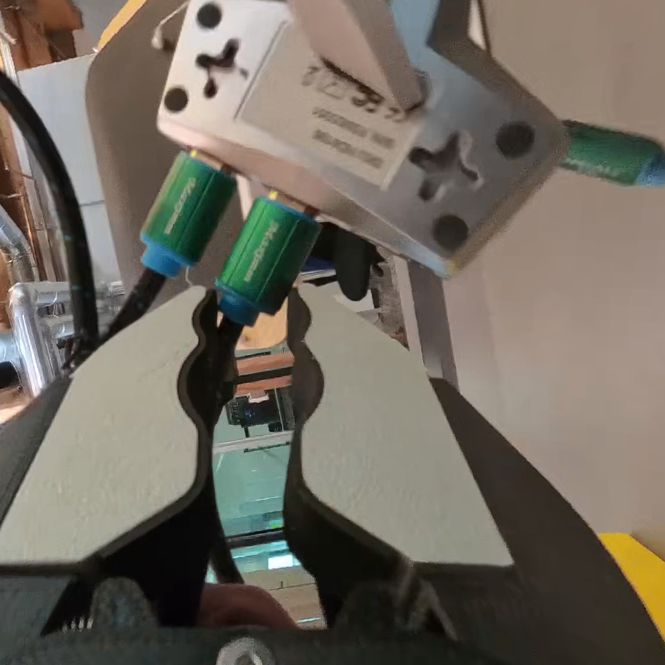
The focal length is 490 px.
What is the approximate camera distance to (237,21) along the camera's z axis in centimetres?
11.7

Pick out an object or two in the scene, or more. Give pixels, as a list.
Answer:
- cable (223,354)

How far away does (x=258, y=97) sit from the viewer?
11.6 cm

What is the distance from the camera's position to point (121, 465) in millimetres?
71

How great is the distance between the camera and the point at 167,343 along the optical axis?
0.10 metres

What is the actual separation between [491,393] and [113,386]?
42.0 cm

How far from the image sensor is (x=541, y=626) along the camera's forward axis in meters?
0.06

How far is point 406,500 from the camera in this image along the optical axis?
7.3cm

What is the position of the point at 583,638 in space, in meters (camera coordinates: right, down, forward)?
(0.027, 0.035, 0.061)

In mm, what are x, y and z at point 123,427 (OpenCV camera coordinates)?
(-36, 16, 77)

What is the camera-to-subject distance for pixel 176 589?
80 millimetres

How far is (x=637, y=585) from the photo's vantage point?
0.26 meters
